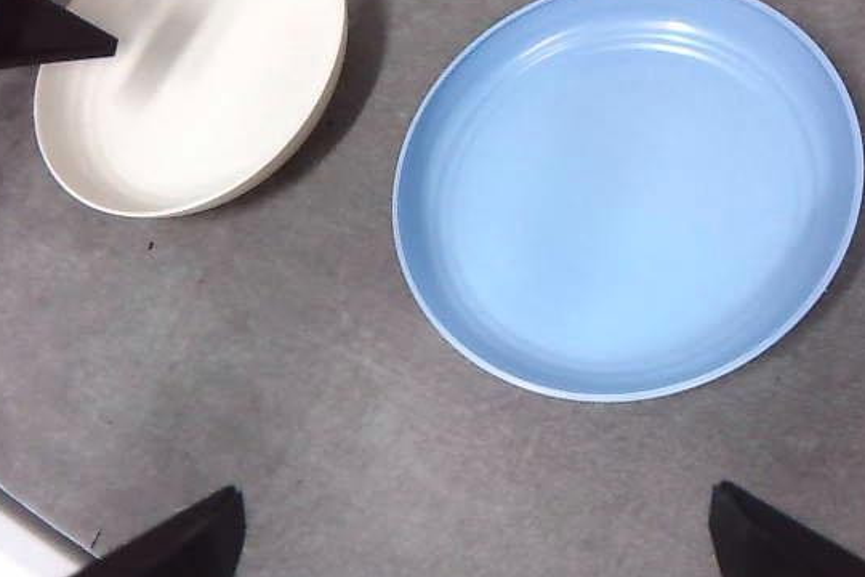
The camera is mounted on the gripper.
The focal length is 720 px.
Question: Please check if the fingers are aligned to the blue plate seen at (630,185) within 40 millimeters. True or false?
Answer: False

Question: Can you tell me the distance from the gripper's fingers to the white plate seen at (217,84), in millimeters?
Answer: 365 millimeters, roughly.

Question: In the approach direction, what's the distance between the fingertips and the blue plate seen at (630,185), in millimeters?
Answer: 233 millimeters.

